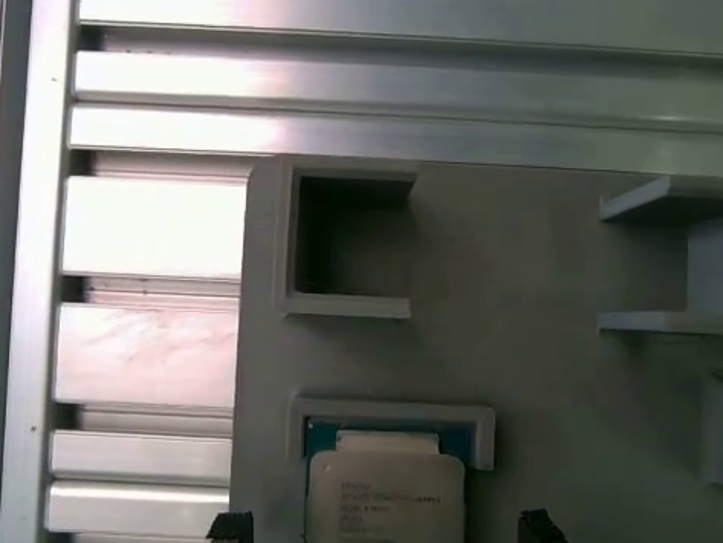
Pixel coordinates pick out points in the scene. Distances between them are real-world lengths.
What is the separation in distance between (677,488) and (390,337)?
0.323 feet

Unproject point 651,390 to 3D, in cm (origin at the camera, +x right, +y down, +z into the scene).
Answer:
(8.8, 3.6, 18.4)

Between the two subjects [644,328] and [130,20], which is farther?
[130,20]

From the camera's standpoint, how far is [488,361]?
0.599 ft

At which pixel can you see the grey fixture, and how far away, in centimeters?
(535, 302), 18.4 centimeters

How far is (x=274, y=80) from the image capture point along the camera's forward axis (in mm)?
194

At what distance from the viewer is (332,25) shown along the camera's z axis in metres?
0.195

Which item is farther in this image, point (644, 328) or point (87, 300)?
point (87, 300)

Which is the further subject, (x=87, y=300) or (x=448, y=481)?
(x=87, y=300)

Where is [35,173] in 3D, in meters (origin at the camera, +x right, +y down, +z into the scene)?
(-0.103, -0.031, 0.190)

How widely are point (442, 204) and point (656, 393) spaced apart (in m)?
0.087

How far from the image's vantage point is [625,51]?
7.76 inches

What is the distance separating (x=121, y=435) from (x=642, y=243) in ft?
0.562

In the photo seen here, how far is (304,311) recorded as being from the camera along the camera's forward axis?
0.144m

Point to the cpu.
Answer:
(382, 531)

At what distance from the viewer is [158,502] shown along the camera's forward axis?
0.185 metres

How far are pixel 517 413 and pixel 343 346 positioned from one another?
0.184ft

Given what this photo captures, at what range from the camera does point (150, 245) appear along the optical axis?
19.0 centimetres

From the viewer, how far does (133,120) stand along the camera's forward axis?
0.192 metres
